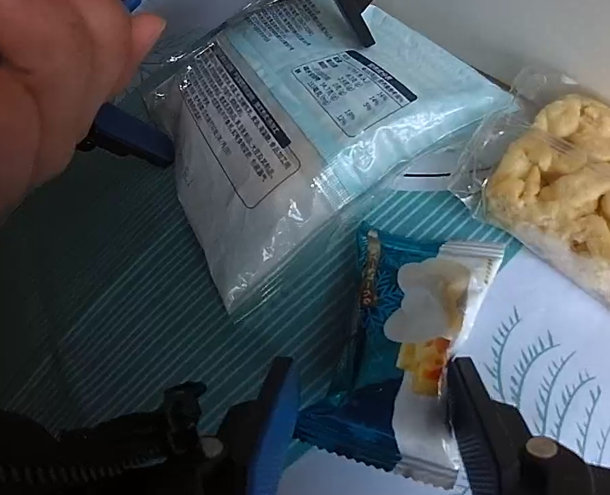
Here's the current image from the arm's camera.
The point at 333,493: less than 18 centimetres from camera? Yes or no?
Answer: yes
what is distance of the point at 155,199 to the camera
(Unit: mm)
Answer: 191 millimetres
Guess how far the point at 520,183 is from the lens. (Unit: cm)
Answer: 11.4 centimetres
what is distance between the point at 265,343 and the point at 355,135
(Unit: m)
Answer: 0.079 metres
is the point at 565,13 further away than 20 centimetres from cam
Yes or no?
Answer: no
